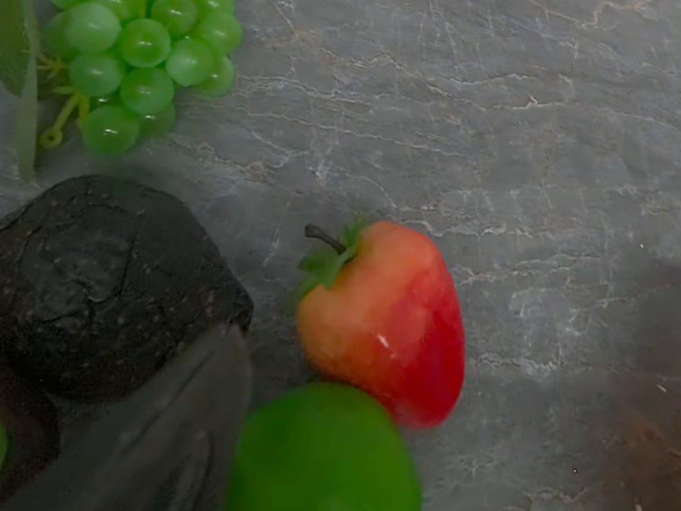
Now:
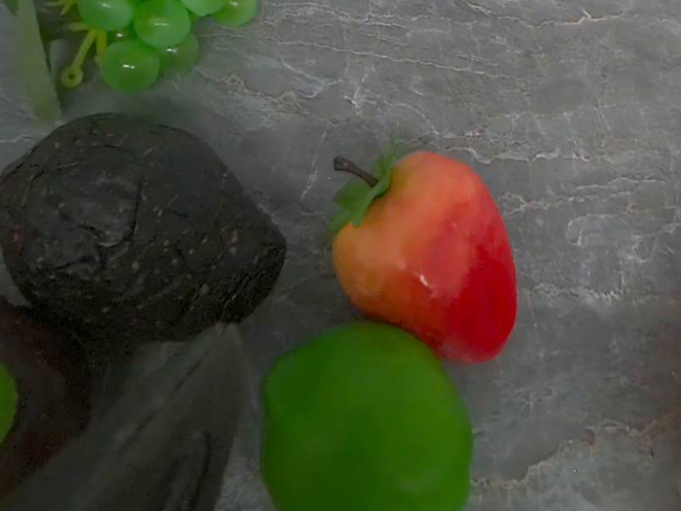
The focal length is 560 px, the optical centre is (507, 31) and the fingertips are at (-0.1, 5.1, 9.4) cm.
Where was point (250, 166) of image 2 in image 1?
[218, 232]
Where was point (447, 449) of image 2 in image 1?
[401, 505]
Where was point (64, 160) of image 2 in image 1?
[62, 218]
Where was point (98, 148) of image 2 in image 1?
[93, 207]
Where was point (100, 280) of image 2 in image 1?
[86, 333]
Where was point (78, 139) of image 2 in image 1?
[75, 198]
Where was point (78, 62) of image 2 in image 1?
[59, 124]
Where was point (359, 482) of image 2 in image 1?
out of view
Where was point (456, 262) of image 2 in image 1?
[414, 326]
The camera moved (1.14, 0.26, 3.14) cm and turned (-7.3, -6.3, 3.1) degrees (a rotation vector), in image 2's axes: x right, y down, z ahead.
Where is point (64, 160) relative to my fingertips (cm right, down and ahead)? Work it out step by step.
In image 1: (62, 218)
Lens distortion: small
Without the rotation = (62, 218) rotated by (7.3, 6.3, -3.1) degrees = (175, 150)
Disparity in x = 175 - 64 = 111 px
Pixels from centre = 175 - 507 = -332 px
Depth = (focal length × move right - pixels from centre × move ahead) / disparity = (560 × 1.14 - (-332) × 3.14) / 111 = (638.4 - (-1042.48)) / 111 = 1680.88 / 111 = 15.1 cm
Right of the camera ≈ -12.0 cm
Down from the camera ≈ 3.2 cm
Offset = (right, down, depth) - fingertips = (-12.0, 3.2, 15.1) - (-0.1, 5.1, 9.4) = (-11.9, -1.9, 5.7) cm
Between the fingers? no
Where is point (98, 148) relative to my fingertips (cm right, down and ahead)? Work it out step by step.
In image 1: (93, 207)
Lens distortion: small
Without the rotation = (93, 207) rotated by (7.3, 6.3, -3.1) degrees = (199, 140)
Disparity in x = 199 - 98 = 101 px
Pixels from centre = 199 - 507 = -308 px
Depth = (focal length × move right - pixels from centre × move ahead) / disparity = (560 × 1.14 - (-308) × 3.14) / 101 = (638.4 - (-967.12)) / 101 = 1605.52 / 101 = 15.9 cm
Right of the camera ≈ -11.7 cm
Down from the camera ≈ 3.1 cm
Offset = (right, down, depth) - fingertips = (-11.7, 3.1, 15.9) - (-0.1, 5.1, 9.4) = (-11.6, -2.0, 6.5) cm
Between the fingers? no
